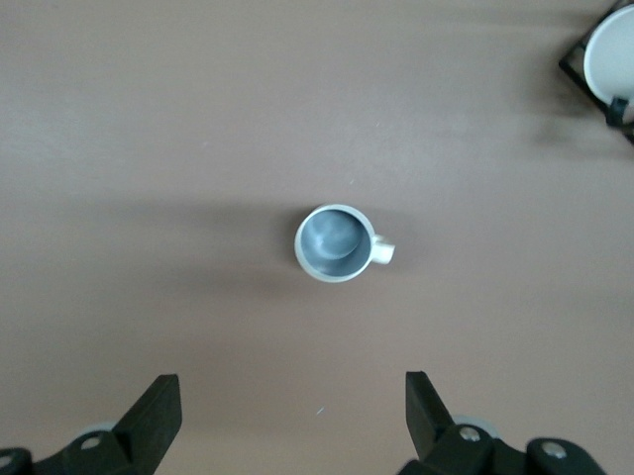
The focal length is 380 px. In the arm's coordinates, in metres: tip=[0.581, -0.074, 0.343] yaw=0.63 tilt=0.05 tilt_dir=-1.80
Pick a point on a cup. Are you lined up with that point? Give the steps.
Cup: pixel (338, 242)
Going straight down, the gripper lands at: (318, 246)
Offset right in the picture ≈ 0.026 m
Offset up in the picture ≈ 0.005 m
Picture right, in the arm's axes = (cos(yaw), sin(yaw)) = (cos(0.63), sin(0.63)) = (0.808, 0.589)
Picture up, in the arm's axes = (-sin(yaw), cos(yaw)) = (-0.589, 0.808)
Move = offset right * picture right + offset up * picture up = 0.026 * (0.808, 0.589) + 0.005 * (-0.589, 0.808) = (0.018, 0.019) m
Target = tip + move = (0.581, -0.074) + (0.018, 0.019) = (0.599, -0.055) m
Distance to move = sqrt(0.018^2 + 0.019^2) = 0.026 m
Lined up (within 0.02 m)? 0.026 >= 0.02, so no
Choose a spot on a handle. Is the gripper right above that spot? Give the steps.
Handle: pixel (615, 114)
Going straight down, the gripper lands at: (318, 246)
Offset right in the picture ≈ 0.307 m
Offset up in the picture ≈ 0.150 m
Picture right, in the arm's axes = (cos(yaw), sin(yaw)) = (cos(0.63), sin(0.63)) = (0.808, 0.589)
Picture up, in the arm's axes = (-sin(yaw), cos(yaw)) = (-0.589, 0.808)
Move = offset right * picture right + offset up * picture up = 0.307 * (0.808, 0.589) + 0.150 * (-0.589, 0.808) = (0.160, 0.302) m
Target = tip + move = (0.581, -0.074) + (0.160, 0.302) = (0.741, 0.228) m
Distance to move = sqrt(0.160^2 + 0.302^2) = 0.342 m
Lined up (within 0.02 m)? 0.342 >= 0.02, so no
